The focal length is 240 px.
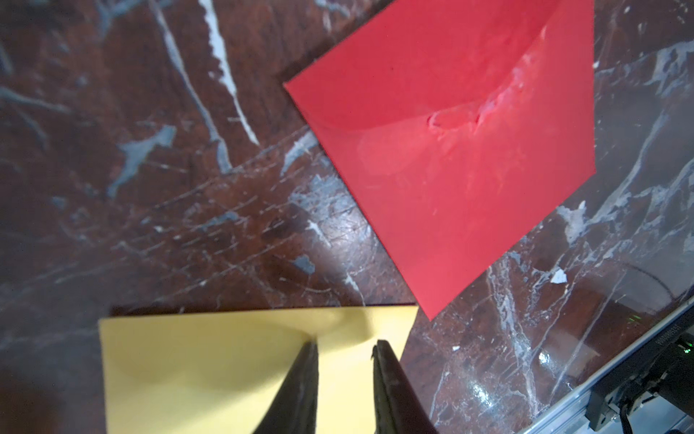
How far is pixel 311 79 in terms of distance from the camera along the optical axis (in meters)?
0.063

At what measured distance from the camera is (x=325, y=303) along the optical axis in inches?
3.67

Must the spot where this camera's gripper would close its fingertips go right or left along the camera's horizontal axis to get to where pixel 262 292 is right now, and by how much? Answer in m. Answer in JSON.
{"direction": "left", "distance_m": 0.028}

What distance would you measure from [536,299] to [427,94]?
0.462ft

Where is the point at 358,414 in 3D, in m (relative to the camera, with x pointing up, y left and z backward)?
(-0.093, -0.006, -0.121)

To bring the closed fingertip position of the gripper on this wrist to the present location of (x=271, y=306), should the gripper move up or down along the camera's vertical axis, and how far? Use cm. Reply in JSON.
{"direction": "up", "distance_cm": 2.1}

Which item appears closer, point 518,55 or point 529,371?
point 518,55

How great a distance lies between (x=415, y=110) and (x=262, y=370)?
10.2 centimetres

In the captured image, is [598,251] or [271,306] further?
[598,251]

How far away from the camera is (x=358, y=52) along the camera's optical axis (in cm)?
6.6

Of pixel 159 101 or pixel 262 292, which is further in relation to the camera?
pixel 262 292

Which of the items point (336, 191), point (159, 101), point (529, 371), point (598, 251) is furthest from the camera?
point (529, 371)

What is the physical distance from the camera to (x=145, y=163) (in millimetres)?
60

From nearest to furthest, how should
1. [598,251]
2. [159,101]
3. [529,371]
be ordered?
[159,101]
[598,251]
[529,371]

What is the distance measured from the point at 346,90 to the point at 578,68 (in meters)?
0.098

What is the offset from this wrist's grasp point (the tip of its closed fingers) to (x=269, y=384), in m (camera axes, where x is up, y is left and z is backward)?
(-0.011, 0.030, 0.000)

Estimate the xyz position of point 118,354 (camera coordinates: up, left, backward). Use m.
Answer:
(-0.039, 0.068, -0.073)

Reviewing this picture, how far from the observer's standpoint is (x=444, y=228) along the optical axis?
0.098m

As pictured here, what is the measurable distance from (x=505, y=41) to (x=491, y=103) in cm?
1.7

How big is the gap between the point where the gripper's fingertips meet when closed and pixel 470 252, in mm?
67

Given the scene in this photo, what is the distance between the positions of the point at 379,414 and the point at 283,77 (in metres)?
0.105

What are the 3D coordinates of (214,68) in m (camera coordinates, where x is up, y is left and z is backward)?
(0.033, 0.032, -0.059)

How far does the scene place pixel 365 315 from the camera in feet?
0.332

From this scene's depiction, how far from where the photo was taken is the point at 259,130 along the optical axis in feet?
0.219

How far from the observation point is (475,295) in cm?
12.4

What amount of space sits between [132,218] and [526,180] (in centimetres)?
14.1

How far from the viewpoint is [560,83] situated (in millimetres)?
93
